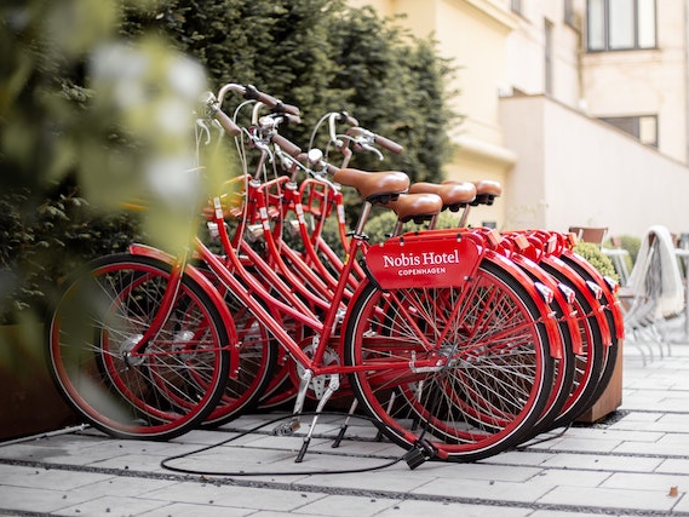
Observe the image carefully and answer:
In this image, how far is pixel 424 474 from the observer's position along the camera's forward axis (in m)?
3.98

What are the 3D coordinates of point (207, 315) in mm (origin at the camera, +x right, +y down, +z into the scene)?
(-545, 227, 4535)

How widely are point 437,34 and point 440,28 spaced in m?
0.15

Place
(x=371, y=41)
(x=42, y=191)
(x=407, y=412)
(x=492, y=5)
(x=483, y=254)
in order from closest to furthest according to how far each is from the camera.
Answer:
(x=42, y=191) → (x=483, y=254) → (x=407, y=412) → (x=371, y=41) → (x=492, y=5)

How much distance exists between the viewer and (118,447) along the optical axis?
4600 mm

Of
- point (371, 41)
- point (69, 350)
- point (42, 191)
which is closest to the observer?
point (42, 191)

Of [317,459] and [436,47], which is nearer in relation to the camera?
[317,459]

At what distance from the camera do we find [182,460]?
14.0 ft

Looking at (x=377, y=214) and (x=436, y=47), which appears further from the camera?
(x=436, y=47)

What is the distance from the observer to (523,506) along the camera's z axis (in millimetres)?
3412

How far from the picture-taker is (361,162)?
379 inches

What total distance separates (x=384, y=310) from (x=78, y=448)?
1.37m

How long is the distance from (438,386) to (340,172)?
2.98 ft

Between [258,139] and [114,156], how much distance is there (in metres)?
3.84

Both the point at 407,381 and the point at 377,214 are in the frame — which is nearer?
the point at 407,381

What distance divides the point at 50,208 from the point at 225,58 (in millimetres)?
5615

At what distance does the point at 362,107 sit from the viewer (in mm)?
9421

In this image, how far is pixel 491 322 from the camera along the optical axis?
4231mm

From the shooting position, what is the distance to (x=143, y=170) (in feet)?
2.68

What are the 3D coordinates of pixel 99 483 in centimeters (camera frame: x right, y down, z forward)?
(-83, 76, 386)

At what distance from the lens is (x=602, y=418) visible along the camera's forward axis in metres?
5.29

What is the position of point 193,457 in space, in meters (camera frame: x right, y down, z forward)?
(-0.58, 0.76, 4.36)

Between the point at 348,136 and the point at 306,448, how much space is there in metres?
1.46
